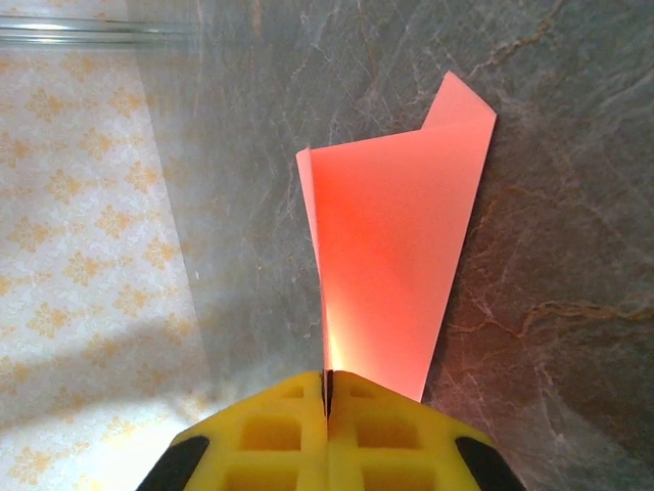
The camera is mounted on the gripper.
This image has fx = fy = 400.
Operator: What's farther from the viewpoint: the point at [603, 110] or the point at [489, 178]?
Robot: the point at [489, 178]
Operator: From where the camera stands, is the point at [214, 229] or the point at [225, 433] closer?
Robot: the point at [225, 433]
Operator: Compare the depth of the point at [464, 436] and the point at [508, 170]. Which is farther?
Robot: the point at [508, 170]
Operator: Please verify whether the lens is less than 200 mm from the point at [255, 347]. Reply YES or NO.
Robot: NO
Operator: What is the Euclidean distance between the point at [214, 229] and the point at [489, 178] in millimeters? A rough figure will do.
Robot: 330 mm
